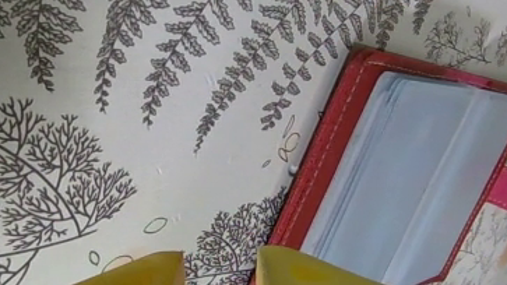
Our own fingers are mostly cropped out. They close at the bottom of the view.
If the jaws kept going straight ahead, would they pass within 0.94 in of the card holder located at (397, 109)? nope
How far forward, along the gripper's axis, is the card holder located at (397, 109) from the tips of the jaws, in inches? Leave out the unit. 2.8
